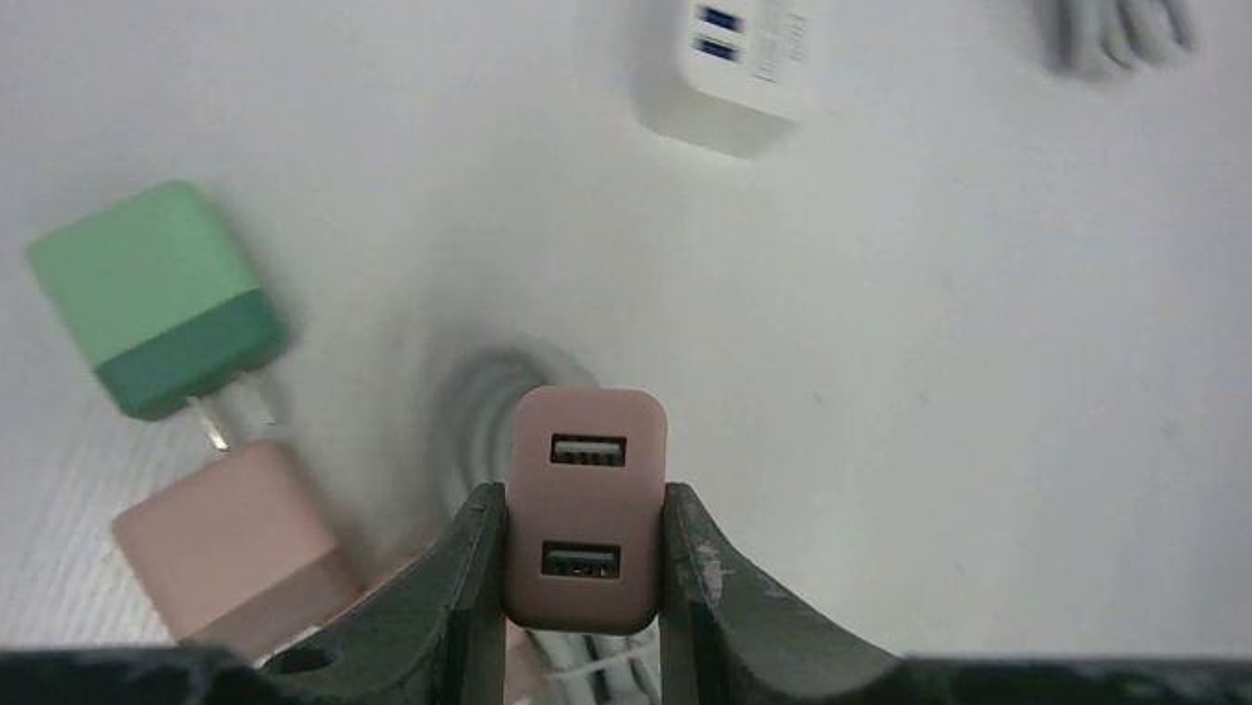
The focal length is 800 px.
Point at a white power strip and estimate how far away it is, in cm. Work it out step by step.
Location: (732, 56)
Edge pixels: (641, 47), (822, 59)
Size in the image = √((822 - 641)² + (59 - 47)²) = 181 px
Real size ≈ 5.5 cm
Depth = focal length · real size / size in the image = 800 · 5.5 / 181 = 24.3 cm
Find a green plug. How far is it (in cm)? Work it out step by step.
Location: (142, 270)
Edge pixels: (107, 211), (213, 390)
Size in the image = √((213 - 107)² + (390 - 211)²) = 208 px
Real size ≈ 4.6 cm
Depth = focal length · real size / size in the image = 800 · 4.6 / 208 = 17.7 cm
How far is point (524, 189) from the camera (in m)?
0.24
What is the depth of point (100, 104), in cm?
20.4
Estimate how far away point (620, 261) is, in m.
0.25
